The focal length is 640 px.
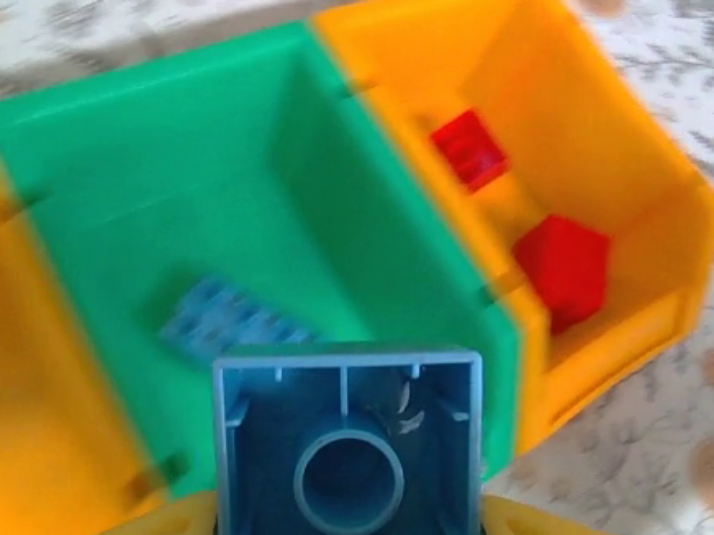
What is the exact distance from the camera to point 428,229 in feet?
0.710

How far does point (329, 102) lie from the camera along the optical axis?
232mm

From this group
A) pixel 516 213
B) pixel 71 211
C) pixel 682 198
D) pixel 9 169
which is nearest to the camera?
pixel 9 169

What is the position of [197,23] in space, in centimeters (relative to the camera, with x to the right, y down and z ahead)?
(-8.1, -12.3, 32.5)

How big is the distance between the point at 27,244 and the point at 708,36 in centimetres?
45.1

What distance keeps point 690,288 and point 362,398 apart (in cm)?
24.1

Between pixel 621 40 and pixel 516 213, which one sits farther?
pixel 621 40

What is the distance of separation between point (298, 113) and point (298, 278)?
0.071m

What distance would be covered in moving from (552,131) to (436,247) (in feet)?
0.408

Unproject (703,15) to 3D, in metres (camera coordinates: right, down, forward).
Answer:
(0.239, -0.174, 0.452)

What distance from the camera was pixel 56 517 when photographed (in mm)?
216

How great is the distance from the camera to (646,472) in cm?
29.4

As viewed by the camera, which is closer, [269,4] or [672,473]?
[672,473]

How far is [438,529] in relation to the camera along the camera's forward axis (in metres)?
0.081

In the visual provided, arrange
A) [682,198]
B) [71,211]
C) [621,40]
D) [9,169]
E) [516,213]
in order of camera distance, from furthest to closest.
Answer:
[621,40] → [516,213] → [682,198] → [71,211] → [9,169]

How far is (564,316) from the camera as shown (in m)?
0.285

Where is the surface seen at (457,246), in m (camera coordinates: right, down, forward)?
(0.034, -0.007, 0.216)

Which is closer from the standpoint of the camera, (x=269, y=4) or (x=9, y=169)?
(x=9, y=169)

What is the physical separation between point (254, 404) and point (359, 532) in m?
0.021

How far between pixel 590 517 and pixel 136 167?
241mm

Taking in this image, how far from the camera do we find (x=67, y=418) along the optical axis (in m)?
0.231

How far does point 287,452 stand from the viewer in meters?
0.083

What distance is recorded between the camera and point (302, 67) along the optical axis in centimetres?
23.8
